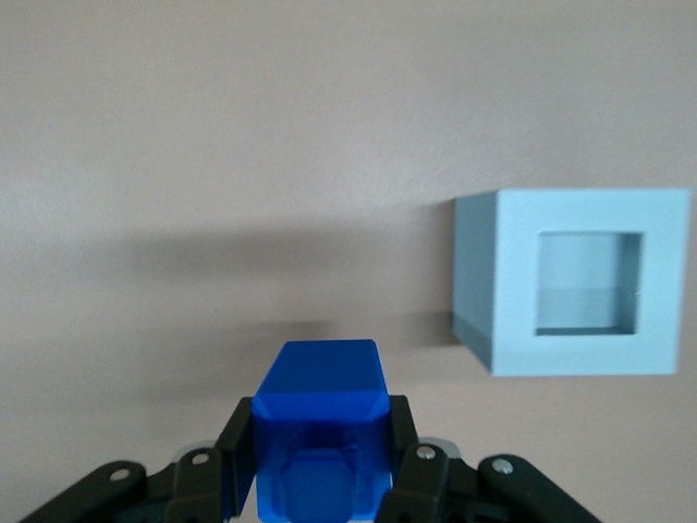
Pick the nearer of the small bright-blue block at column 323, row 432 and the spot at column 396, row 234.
The small bright-blue block at column 323, row 432
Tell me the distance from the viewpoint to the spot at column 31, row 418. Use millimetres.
284 millimetres
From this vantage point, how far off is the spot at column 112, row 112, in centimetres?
26.3 centimetres
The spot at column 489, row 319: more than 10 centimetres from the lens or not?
Yes
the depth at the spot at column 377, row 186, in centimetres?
27.1 centimetres
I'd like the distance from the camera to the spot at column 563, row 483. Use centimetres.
29.4 centimetres
